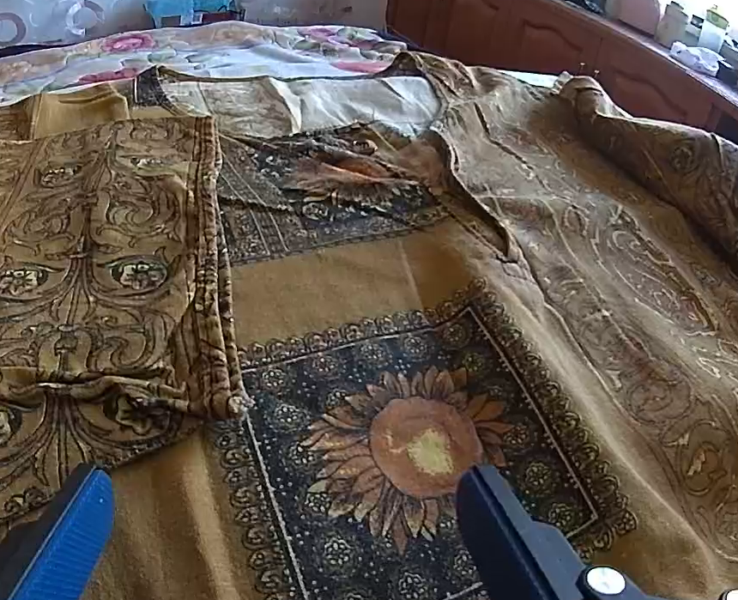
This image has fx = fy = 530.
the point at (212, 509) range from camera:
11.1 cm.
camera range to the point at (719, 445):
15.1 cm.
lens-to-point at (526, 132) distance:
31.6 cm.
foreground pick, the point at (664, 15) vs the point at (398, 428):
The point at (398, 428).
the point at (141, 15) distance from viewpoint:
160.4 cm.
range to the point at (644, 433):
15.8 cm.
